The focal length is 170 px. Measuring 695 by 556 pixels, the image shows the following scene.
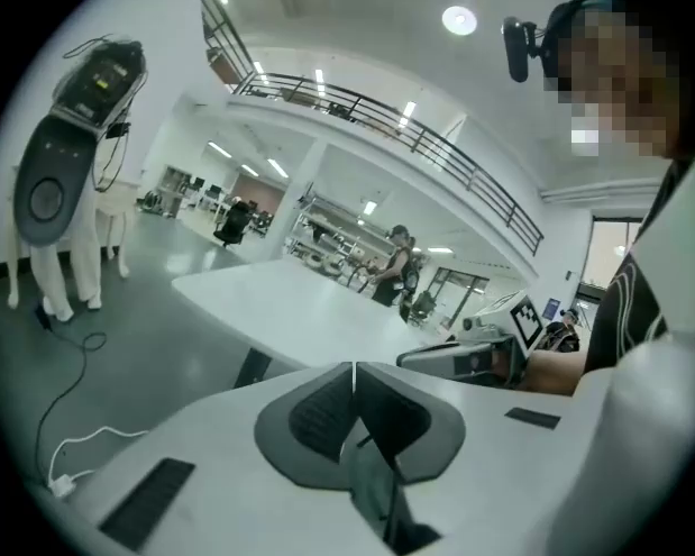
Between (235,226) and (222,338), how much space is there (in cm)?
283.5

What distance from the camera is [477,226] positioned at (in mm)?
2593

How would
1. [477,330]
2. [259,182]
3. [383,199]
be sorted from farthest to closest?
[259,182]
[383,199]
[477,330]

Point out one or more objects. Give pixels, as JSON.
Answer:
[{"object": "person", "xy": [392, 263]}]

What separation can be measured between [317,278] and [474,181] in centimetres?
368.7

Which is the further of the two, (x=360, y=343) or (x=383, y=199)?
(x=383, y=199)

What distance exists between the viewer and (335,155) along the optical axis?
112.07 inches

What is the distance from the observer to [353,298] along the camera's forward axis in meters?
0.822

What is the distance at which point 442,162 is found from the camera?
2.583 m

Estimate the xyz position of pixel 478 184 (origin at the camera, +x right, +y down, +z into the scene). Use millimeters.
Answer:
(2587, -1859, 2606)

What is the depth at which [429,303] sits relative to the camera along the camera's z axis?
5386 millimetres

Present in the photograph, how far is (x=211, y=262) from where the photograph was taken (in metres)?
2.010

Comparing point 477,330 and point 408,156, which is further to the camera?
point 408,156

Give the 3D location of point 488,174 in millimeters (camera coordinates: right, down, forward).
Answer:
(2801, -2074, 2471)

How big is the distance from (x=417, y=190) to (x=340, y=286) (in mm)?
2600

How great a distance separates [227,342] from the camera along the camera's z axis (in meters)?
1.040

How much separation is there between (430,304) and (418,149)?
15.077ft

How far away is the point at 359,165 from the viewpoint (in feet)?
9.327
